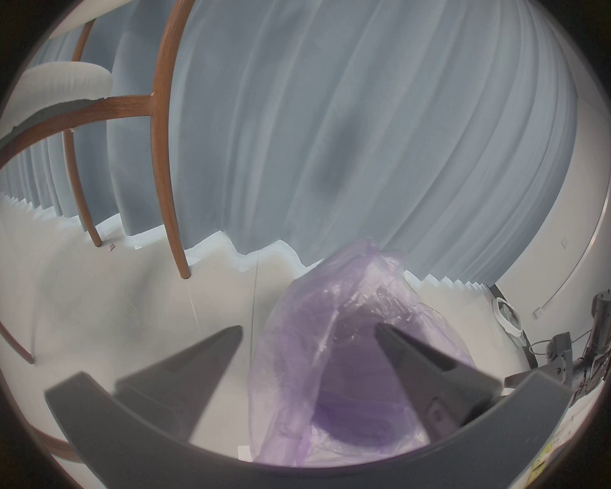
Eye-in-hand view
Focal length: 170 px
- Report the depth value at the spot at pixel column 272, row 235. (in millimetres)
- 503 millimeters.
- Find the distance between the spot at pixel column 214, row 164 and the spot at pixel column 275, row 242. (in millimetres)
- 312 millimeters.
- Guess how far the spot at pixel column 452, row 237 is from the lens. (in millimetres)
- 548 millimeters.
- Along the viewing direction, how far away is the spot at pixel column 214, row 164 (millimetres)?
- 333 millimeters.
